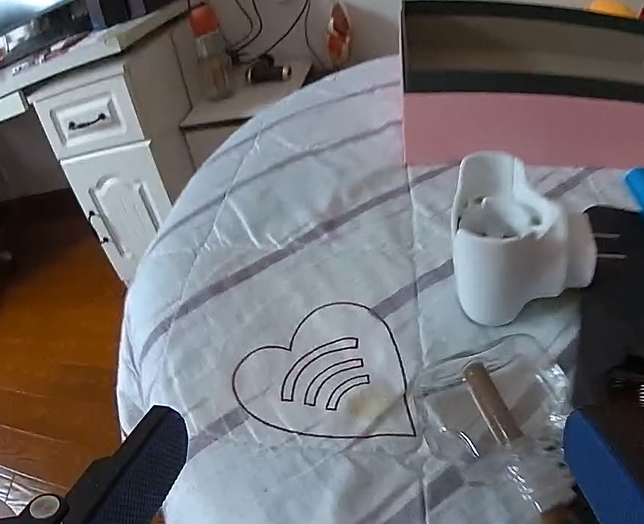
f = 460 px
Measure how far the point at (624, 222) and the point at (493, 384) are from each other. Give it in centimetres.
Approx. 9 centimetres.
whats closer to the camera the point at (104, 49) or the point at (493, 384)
The point at (493, 384).
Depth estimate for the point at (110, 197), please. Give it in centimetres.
Approx. 108 centimetres.
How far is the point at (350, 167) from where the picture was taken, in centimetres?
Approx. 26 centimetres.
